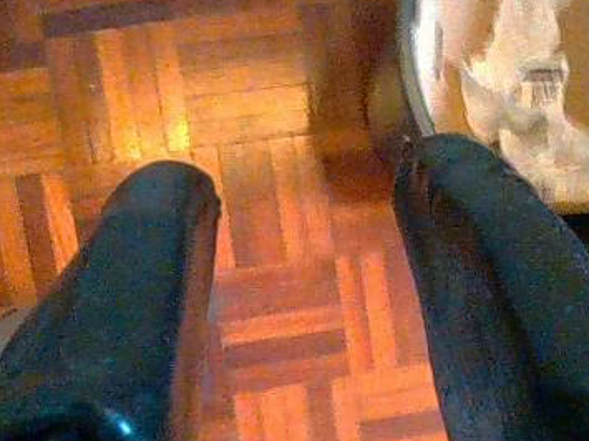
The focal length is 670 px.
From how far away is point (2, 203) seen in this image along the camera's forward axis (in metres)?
0.66

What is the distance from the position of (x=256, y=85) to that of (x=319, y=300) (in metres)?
0.23

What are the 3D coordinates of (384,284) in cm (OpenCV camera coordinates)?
(9.2, 6.7, 69.3)

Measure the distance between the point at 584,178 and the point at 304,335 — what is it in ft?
1.08

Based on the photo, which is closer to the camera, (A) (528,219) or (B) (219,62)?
(A) (528,219)

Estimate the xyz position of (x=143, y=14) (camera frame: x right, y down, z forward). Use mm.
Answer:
(-147, -200, 653)

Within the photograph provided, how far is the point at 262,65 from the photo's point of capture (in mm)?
663

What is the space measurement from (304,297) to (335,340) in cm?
5.7

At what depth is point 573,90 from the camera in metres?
0.48

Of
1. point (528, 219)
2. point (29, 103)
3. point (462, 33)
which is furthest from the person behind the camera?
point (29, 103)

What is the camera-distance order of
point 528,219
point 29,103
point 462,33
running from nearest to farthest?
point 528,219 < point 462,33 < point 29,103

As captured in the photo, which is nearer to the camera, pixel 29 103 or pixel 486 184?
pixel 486 184

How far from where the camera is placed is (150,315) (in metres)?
0.06

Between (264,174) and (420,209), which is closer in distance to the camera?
(420,209)

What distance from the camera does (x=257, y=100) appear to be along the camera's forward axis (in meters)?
0.67

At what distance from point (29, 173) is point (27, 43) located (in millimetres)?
124

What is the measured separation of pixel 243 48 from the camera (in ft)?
2.17

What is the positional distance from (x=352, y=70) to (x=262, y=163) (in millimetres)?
128

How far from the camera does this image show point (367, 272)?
0.69 meters

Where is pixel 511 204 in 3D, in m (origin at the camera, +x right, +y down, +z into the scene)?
(0.024, -0.002, 0.073)

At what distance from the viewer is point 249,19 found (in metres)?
0.66

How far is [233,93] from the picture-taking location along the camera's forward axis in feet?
2.18
